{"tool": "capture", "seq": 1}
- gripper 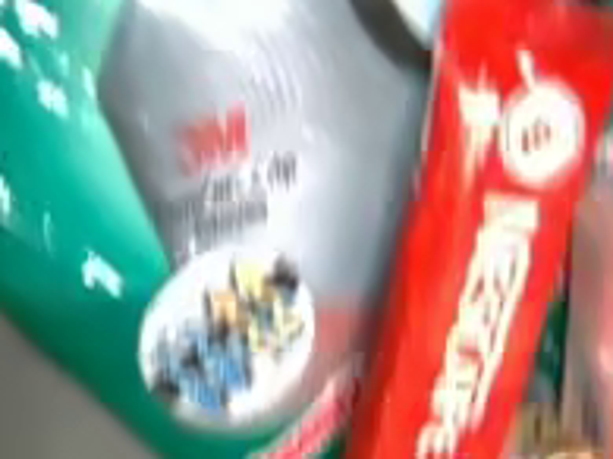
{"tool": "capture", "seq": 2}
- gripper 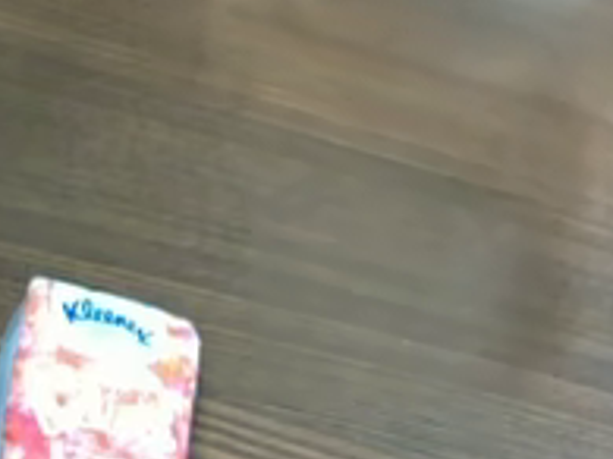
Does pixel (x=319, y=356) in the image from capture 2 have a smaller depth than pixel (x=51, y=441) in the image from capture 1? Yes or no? No
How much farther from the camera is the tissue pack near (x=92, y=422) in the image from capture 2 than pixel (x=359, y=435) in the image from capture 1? 75 mm
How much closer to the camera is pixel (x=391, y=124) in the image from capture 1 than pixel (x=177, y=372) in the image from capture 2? 110 mm
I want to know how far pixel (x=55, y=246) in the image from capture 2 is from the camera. 327 mm
